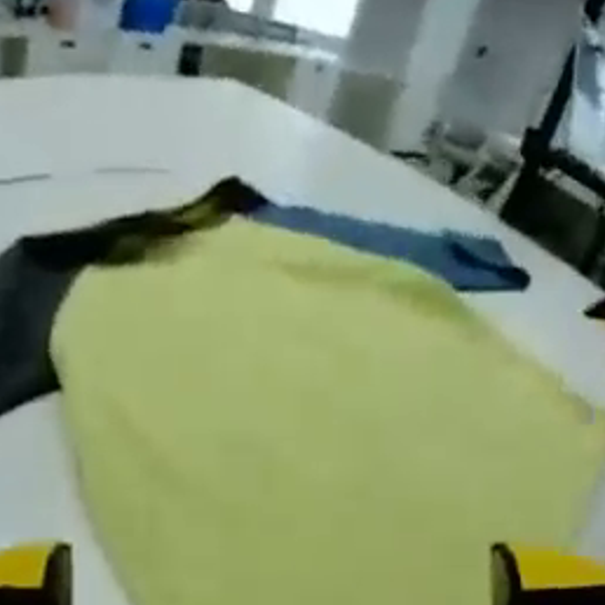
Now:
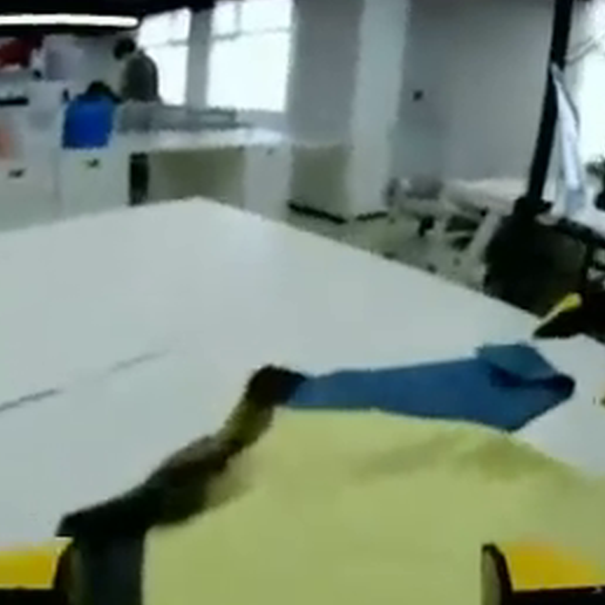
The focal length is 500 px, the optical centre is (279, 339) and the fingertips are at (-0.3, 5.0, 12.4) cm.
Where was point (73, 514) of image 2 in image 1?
[27, 237]
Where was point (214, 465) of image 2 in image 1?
[164, 232]
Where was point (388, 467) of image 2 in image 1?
[323, 277]
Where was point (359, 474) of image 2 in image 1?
[296, 275]
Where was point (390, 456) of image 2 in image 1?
[328, 269]
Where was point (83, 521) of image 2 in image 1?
[34, 246]
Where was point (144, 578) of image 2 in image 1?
[69, 294]
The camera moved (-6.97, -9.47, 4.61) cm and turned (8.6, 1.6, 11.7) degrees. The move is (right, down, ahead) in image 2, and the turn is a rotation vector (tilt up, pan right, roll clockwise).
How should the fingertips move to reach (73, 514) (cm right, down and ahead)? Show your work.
Same point in image 1: (27, 237)
Lens distortion: too large to triangulate
Estimated depth ~ 28.1 cm
Right of the camera ~ -12.9 cm
Down from the camera ~ 11.0 cm
From the fingertips = (right, down, depth) - fingertips = (-12.9, 11.0, 28.1) - (-0.3, 5.0, 12.4) = (-12.6, 6.0, 15.7) cm
Is that point where the fingertips would close? no
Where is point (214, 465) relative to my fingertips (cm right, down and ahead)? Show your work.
Same point in image 1: (164, 232)
Lens distortion: small
With the camera's turn undone = (164, 232) rotated by (-8.6, -1.6, -11.7) degrees = (140, 334)
Parallax in y = 334 - 465 = -131 px
Pixels from centre = 334 - 339 = -5 px
Depth = (focal length * move down - pixels from centre * move ahead) / parallax = (500 * (-9.47) - (-5) * 4.61) / (-131) = (-4735 - (-23.05)) / (-131) = -4711.95 / (-131) = 36.0 cm
Right of the camera ~ -4.8 cm
Down from the camera ~ 9.3 cm
From the fingertips = (right, down, depth) - fingertips = (-4.8, 9.3, 36.0) - (-0.3, 5.0, 12.4) = (-4.5, 4.3, 23.6) cm
Is that point where the fingertips would close? no
